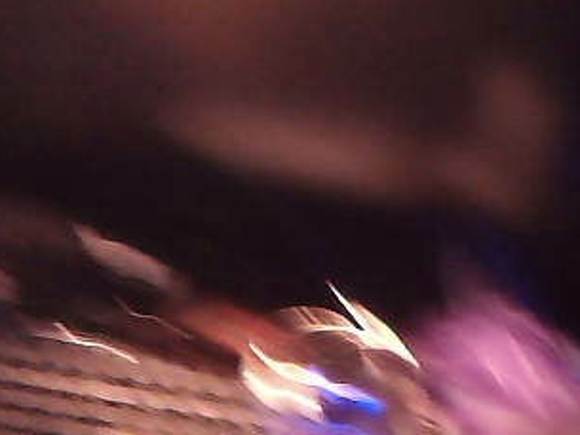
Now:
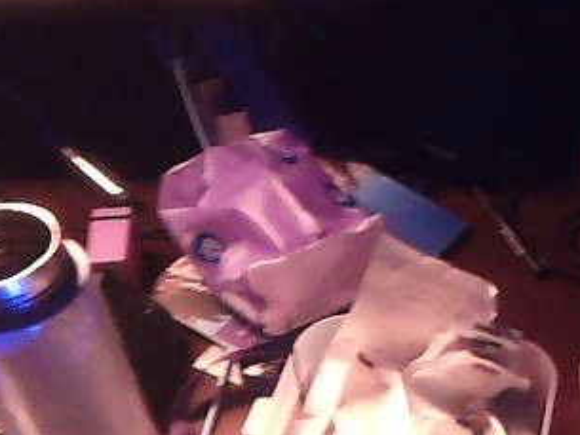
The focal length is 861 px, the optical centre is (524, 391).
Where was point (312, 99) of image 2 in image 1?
[552, 292]
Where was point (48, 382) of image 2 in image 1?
out of view
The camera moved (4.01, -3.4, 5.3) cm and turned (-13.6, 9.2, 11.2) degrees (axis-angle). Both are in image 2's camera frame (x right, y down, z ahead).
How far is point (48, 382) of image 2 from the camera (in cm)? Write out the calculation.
In image 1: out of view, so can't triangulate
Depth by eye ≈ 39.4 cm
